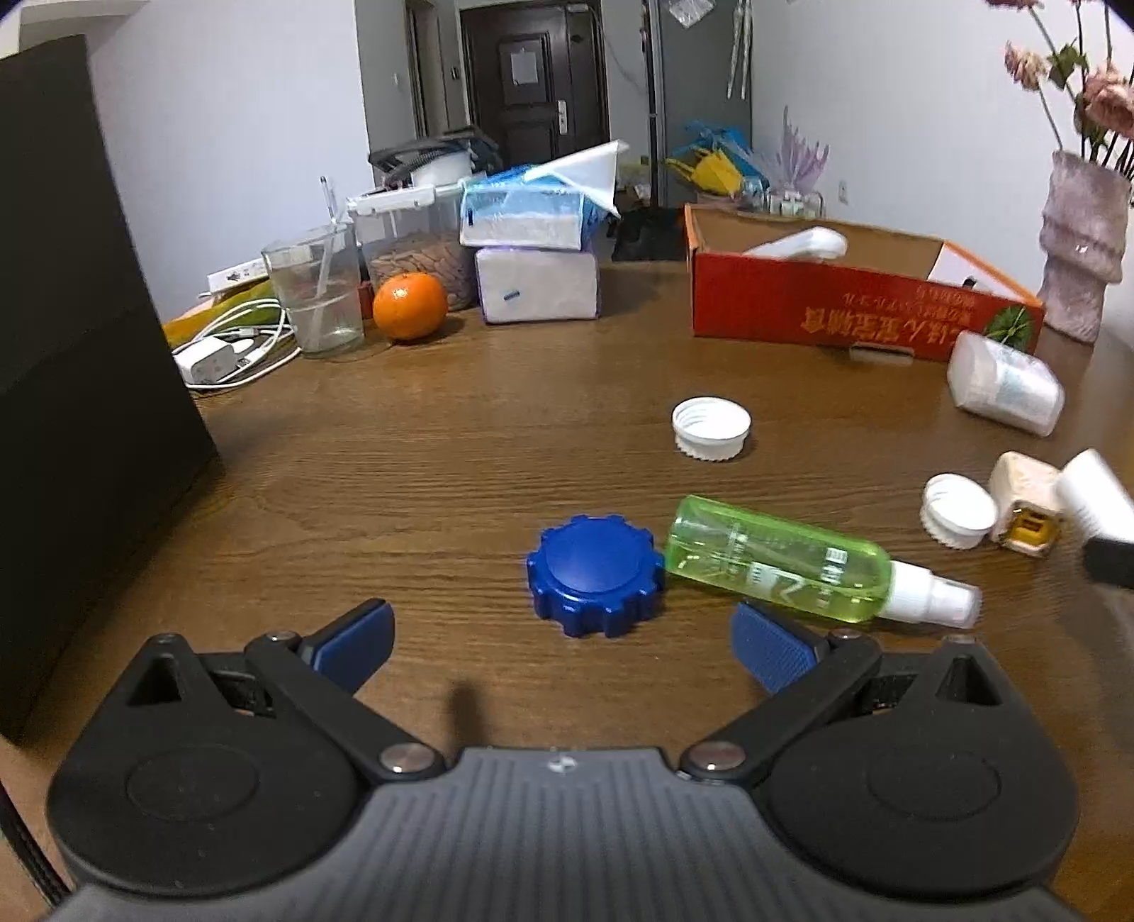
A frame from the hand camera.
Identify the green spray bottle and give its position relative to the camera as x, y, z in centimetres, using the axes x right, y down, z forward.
(8.3, 3.3, 17.7)
